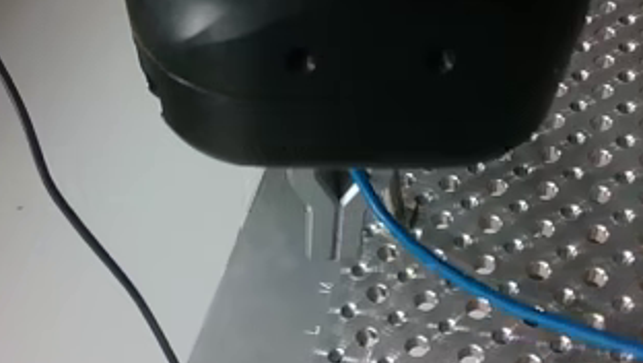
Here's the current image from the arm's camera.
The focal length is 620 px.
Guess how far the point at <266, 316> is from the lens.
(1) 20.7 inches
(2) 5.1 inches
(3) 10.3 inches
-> 3
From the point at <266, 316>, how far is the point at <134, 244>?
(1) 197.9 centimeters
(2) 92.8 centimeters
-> 2
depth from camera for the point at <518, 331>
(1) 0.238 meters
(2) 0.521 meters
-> 1
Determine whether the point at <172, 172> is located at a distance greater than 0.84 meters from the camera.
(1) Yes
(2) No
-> 1
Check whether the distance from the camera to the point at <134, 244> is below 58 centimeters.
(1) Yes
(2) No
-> 2
